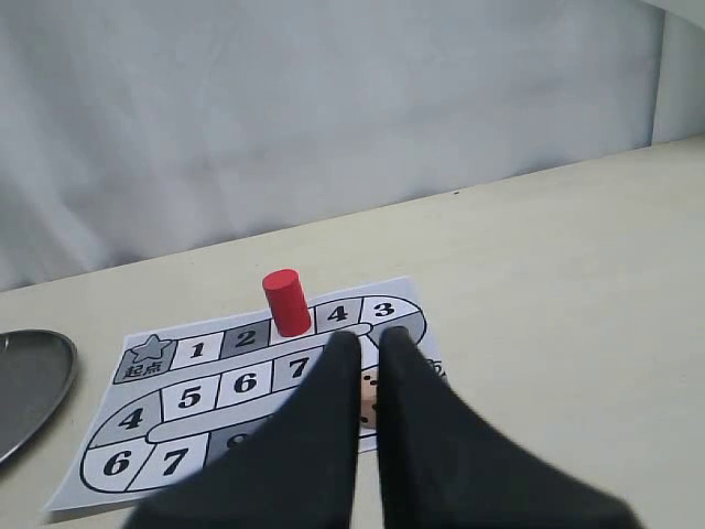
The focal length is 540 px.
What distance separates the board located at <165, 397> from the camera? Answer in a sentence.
I'd estimate 0.466 metres.

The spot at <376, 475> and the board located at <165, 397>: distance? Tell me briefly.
Around 0.209 metres.

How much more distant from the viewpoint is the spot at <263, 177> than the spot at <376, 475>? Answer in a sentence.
Depth difference is 0.355 metres.

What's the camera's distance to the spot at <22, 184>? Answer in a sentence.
The camera is 0.690 metres from the spot at <22, 184>.

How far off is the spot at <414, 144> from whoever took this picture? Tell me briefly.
Estimated at 0.699 metres.

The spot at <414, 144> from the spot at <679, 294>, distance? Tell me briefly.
0.356 metres

